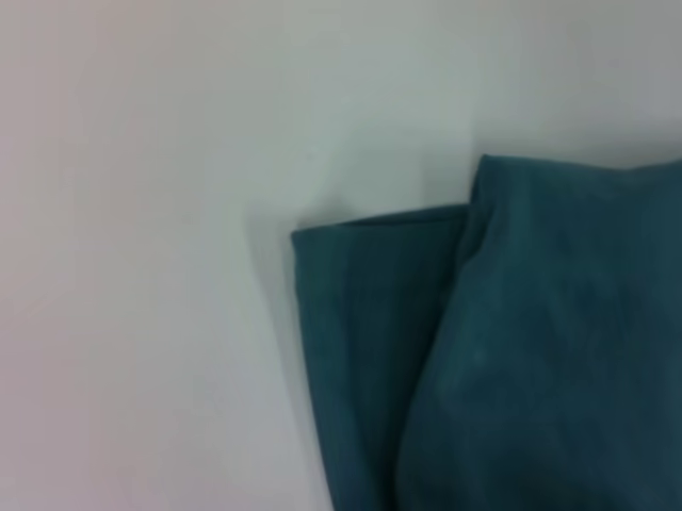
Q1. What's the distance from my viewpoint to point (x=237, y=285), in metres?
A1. 0.197m.

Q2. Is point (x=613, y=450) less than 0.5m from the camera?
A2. Yes.

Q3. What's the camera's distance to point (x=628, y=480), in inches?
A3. 8.1in.

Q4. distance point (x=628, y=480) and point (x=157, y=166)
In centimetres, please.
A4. 17.7cm.

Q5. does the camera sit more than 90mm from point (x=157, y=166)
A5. Yes.

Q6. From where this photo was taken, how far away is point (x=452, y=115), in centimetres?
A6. 22.3cm.

